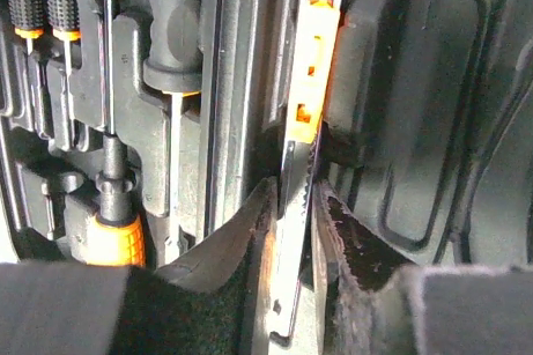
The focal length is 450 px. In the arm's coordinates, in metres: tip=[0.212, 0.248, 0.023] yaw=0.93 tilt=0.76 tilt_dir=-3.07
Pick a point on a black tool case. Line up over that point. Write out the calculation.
Black tool case: pixel (493, 131)
Where the gripper would land: (295, 187)
Offset right in the picture ≈ 0.057 m
Offset up in the picture ≈ 0.027 m
Picture right, in the arm's axes = (cos(yaw), sin(yaw)) = (cos(0.93), sin(0.93)) = (0.598, 0.802)
Picture up, in the arm's axes = (-sin(yaw), cos(yaw)) = (-0.802, 0.598)
Move = offset right * picture right + offset up * picture up = 0.057 * (0.598, 0.802) + 0.027 * (-0.802, 0.598) = (0.012, 0.062) m
Goal = tip + move = (0.212, 0.248) + (0.012, 0.062) = (0.224, 0.310) m
Distance to move = sqrt(0.012^2 + 0.062^2) = 0.063 m
Lined up before the move (within 0.02 m)? 0.063 >= 0.02, so no
